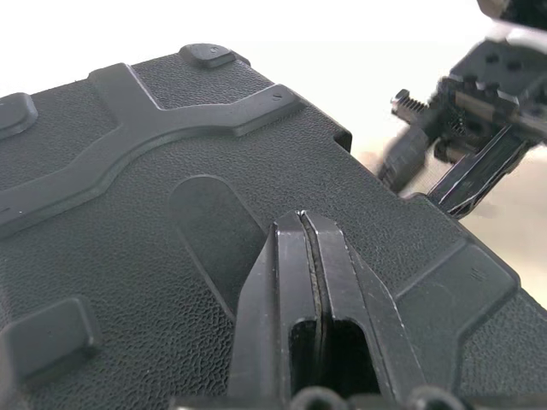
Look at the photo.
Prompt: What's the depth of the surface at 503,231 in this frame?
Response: 17.4 centimeters

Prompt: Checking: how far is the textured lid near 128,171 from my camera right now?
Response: 13.6 centimeters

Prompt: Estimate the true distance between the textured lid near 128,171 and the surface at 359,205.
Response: 9.1 centimeters

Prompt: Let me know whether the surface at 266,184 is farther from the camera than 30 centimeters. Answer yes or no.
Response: no

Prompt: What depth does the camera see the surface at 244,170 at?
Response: 13.8 centimeters

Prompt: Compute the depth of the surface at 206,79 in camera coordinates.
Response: 17.6 centimeters

